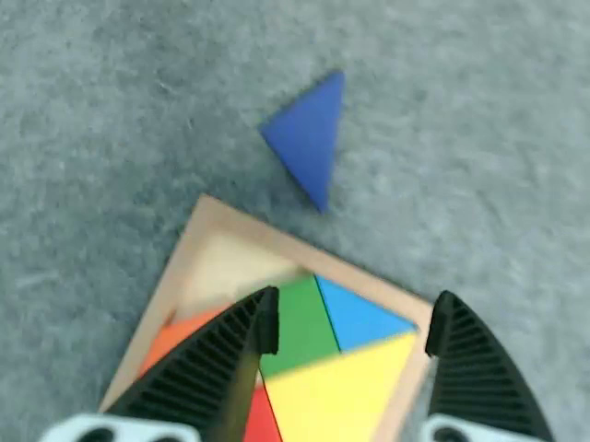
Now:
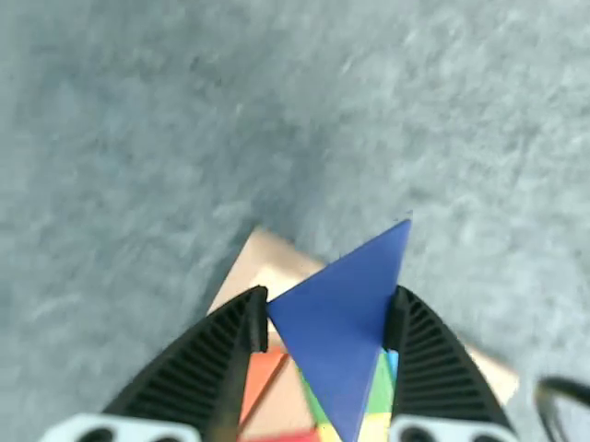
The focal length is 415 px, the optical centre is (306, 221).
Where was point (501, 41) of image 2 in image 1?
[391, 37]
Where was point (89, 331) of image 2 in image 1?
[63, 306]
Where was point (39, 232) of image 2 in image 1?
[28, 218]
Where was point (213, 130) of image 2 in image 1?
[173, 123]
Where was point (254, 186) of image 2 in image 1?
[206, 164]
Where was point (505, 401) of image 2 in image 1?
hidden
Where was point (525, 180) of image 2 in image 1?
[428, 139]
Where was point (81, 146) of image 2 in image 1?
[69, 145]
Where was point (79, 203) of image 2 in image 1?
[64, 191]
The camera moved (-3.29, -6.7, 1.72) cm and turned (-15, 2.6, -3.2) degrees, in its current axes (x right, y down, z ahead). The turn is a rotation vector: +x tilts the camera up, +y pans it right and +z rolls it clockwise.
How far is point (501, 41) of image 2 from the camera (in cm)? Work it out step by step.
Same point in image 1: (391, 37)
Lens distortion: small
Without the rotation = (391, 37) rotated by (15, -2.6, 3.2) degrees = (399, -105)
Shift in y = -105 − 41 = -146 px
Pixels from centre = -105 − 221 = -326 px
Depth = (focal length × move down − pixels from centre × move ahead) ÷ shift = (415 × (-6.7) − (-326) × 1.72) ÷ (-146) = (-2780.5 − (-560.72)) ÷ (-146) = -2219.78 ÷ (-146) = 15.2 cm
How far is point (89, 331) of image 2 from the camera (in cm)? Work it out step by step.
Same point in image 1: (63, 306)
Lens distortion: small
Without the rotation = (63, 306) rotated by (15, -2.6, 3.2) degrees = (39, 183)
Shift in y = 183 − 331 = -148 px
Pixels from centre = 183 − 221 = -38 px
Depth = (focal length × move down − pixels from centre × move ahead) ÷ shift = (415 × (-6.7) − (-38) × 1.72) ÷ (-148) = (-2780.5 − (-65.36)) ÷ (-148) = -2715.14 ÷ (-148) = 18.3 cm
